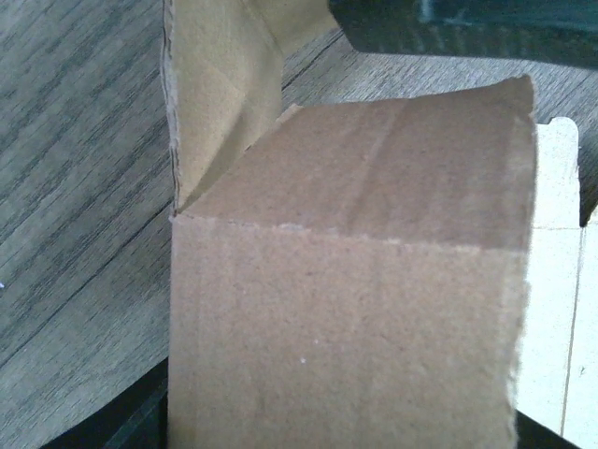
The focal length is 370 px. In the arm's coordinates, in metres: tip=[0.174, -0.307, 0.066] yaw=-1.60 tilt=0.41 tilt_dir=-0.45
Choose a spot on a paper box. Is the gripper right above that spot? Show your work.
Paper box: pixel (349, 290)
Where the gripper would land: (280, 303)
Offset right in the picture: about -0.002 m
Offset up in the picture: about 0.029 m
Picture right, in the arm's axes = (cos(yaw), sin(yaw)) = (cos(-1.60), sin(-1.60)) = (-0.029, -1.000)
Picture up, in the arm's axes = (-sin(yaw), cos(yaw)) = (1.000, -0.029)
Move = offset right * picture right + offset up * picture up = -0.002 * (-0.029, -1.000) + 0.029 * (1.000, -0.029) = (0.029, 0.001) m
New position = tip + move = (0.174, -0.307) + (0.029, 0.001) = (0.203, -0.306) m
Distance to move = sqrt(0.029^2 + 0.001^2) = 0.029 m
Lined up (within 0.02 m)? 0.029 >= 0.02, so no
